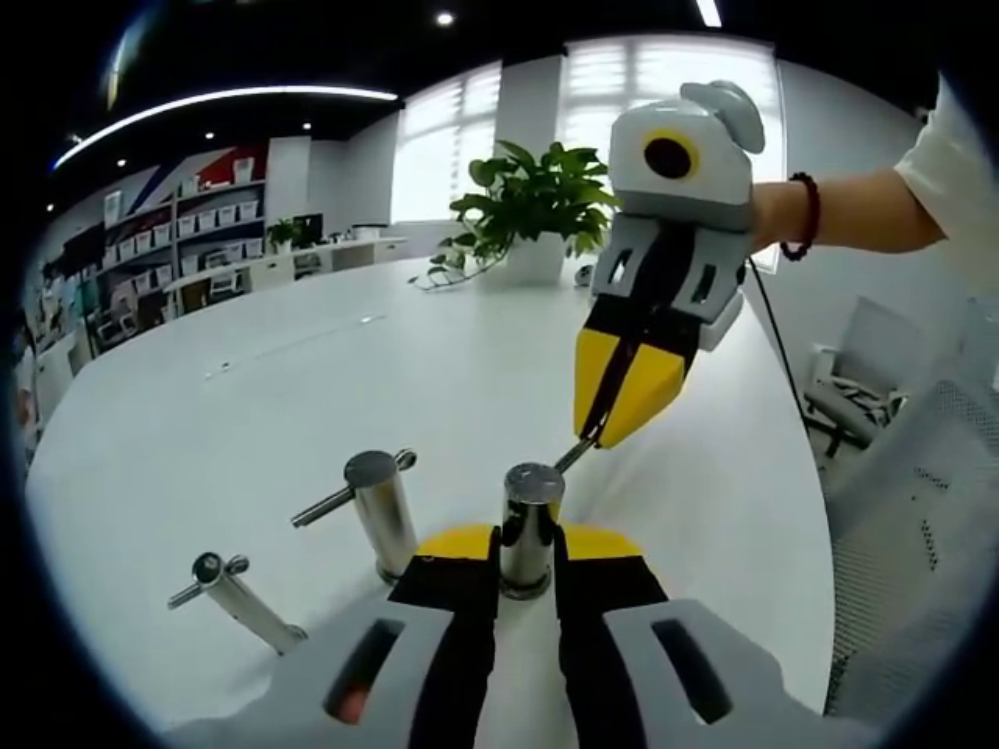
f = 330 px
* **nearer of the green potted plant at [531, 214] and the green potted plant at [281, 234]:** green potted plant at [531, 214]
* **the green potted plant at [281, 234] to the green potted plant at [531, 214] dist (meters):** 3.082
